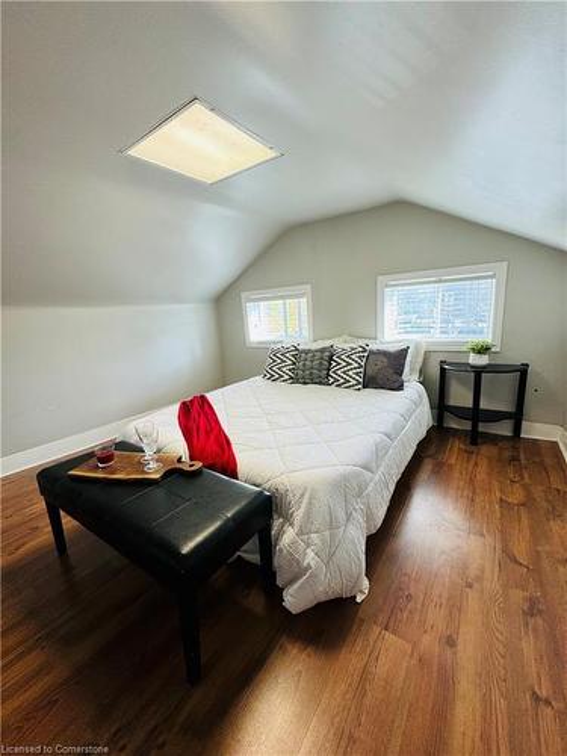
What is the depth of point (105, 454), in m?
1.631
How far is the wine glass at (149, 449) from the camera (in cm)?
193.9
